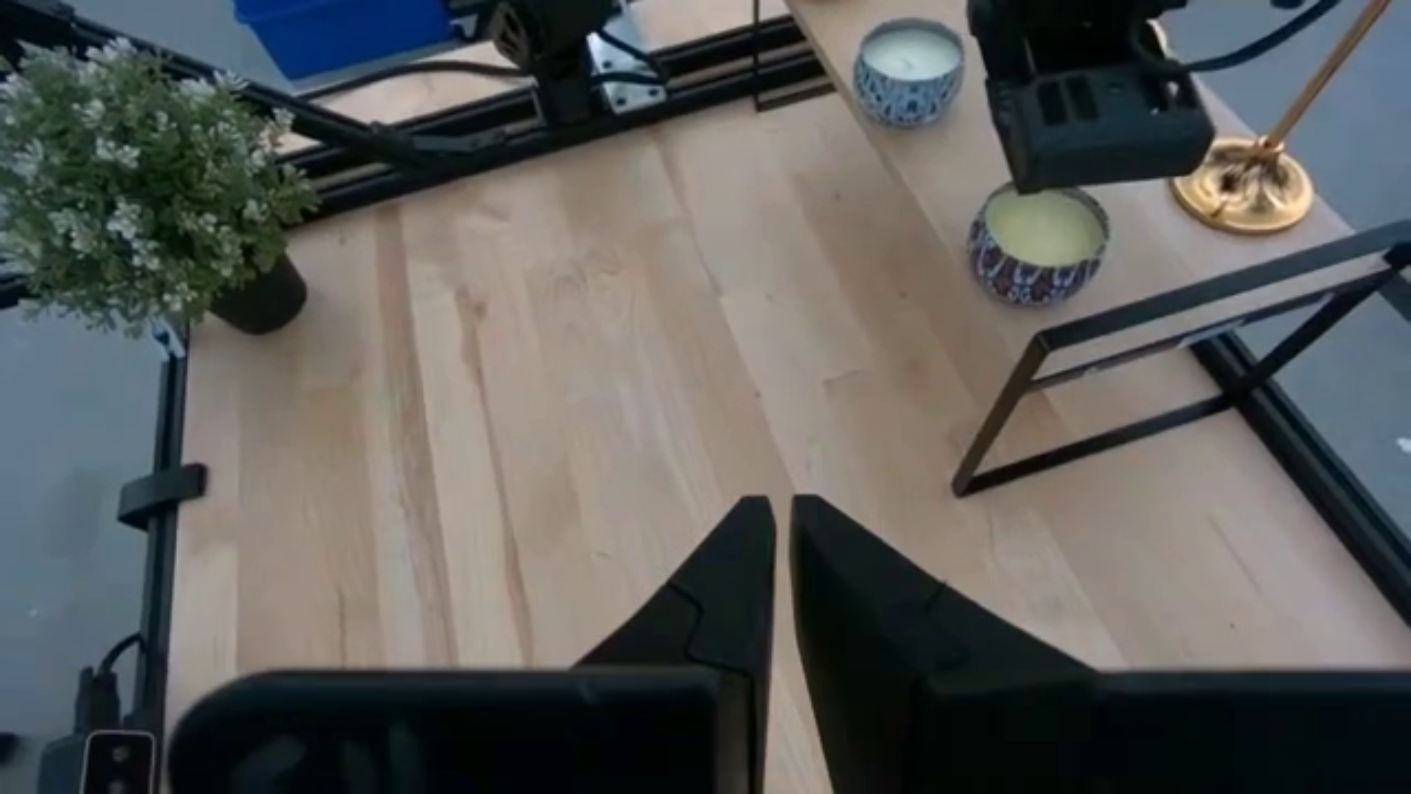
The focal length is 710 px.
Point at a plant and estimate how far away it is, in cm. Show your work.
Location: (155, 199)
Edges: (157, 58), (157, 318)
Apparent span = 318 - 58 = 260 px
Actual span ≈ 16.1 cm
Distance = focal length × actual span / apparent span = 710 × 16.1 / 260 = 44.0 cm
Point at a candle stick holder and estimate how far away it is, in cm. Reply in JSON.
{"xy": [1246, 190], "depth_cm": 36.8}
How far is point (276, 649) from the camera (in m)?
0.455
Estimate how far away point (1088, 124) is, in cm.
23.3
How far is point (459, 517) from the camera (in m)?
0.489
